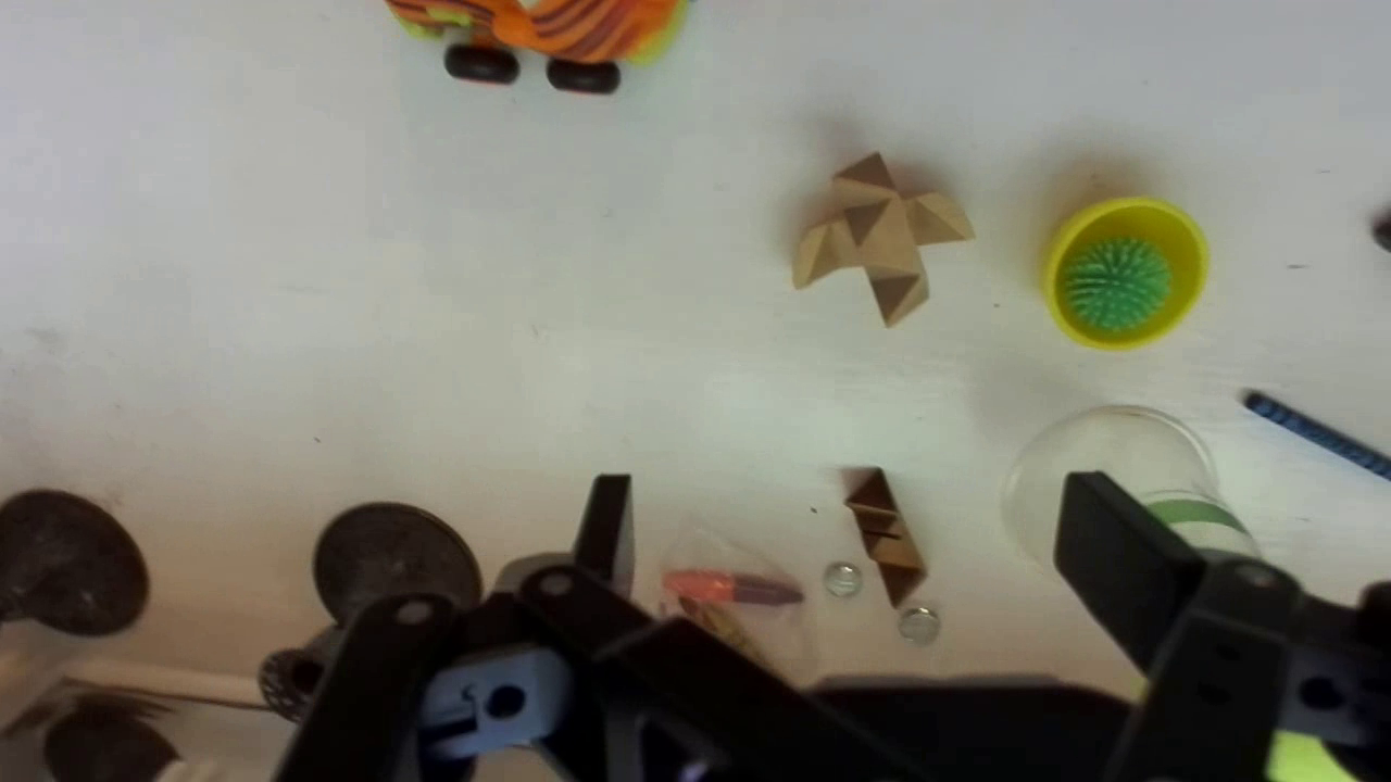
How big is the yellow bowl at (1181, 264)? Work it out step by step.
Actual span ≈ 6.0 cm
Edge pixels: (1125, 198), (1125, 349)
Span in the image = 349 - 198 = 151 px
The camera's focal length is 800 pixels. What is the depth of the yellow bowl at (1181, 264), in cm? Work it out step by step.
Distance from the camera = focal length × actual span / span in the image = 800 × 6.0 / 151 = 31.8 cm
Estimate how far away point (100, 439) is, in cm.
44.4
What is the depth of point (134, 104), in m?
0.38
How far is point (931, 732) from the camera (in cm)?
8.6
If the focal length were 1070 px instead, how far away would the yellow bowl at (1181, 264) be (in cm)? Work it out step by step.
Distance from the camera = focal length × actual span / span in the image = 1070 × 6.0 / 151 = 42.5 cm
